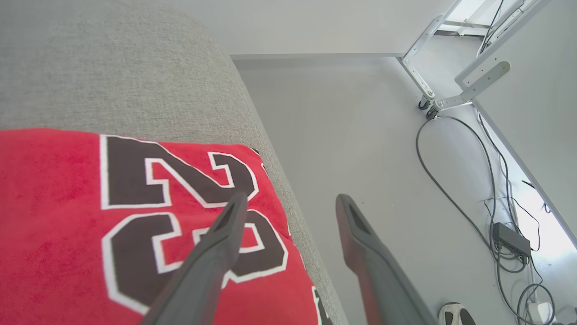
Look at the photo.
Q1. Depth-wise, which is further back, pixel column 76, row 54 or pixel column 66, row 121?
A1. pixel column 76, row 54

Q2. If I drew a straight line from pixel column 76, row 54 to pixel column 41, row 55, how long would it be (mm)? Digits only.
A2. 26

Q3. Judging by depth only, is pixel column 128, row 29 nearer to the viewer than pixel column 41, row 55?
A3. nope

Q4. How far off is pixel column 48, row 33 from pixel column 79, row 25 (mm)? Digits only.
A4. 28

